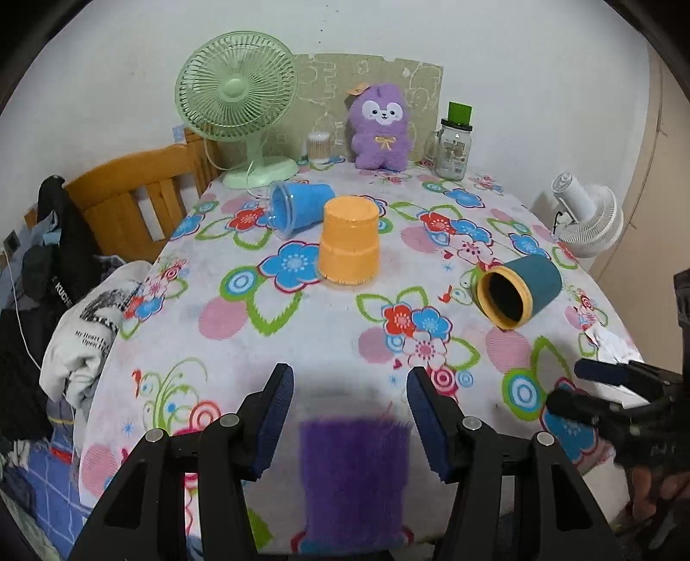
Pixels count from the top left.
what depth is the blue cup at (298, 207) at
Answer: 0.310 m
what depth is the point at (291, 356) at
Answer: 0.221 m
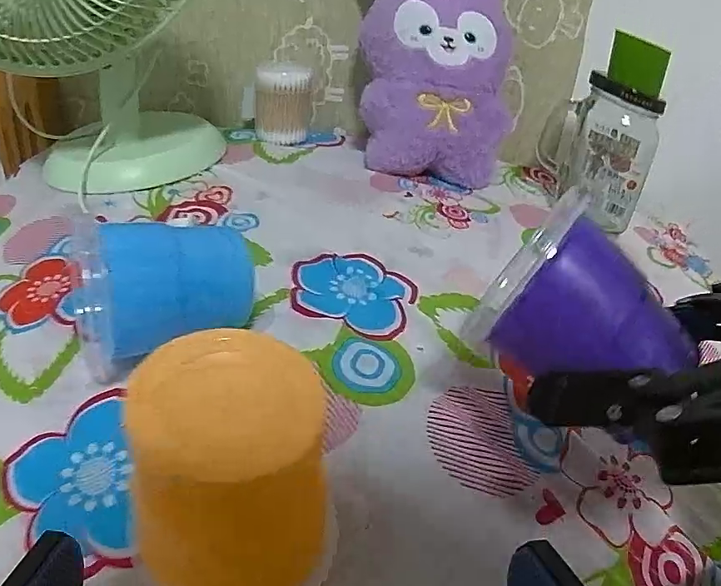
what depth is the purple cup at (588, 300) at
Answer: 0.162 m
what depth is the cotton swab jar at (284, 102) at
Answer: 0.468 m
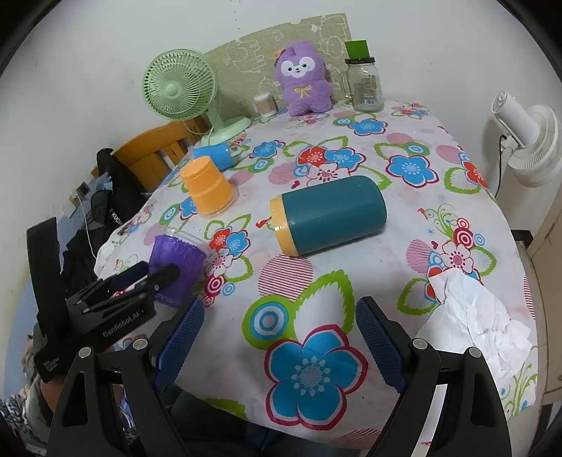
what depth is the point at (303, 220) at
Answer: 0.190 m
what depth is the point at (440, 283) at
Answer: 0.154 m
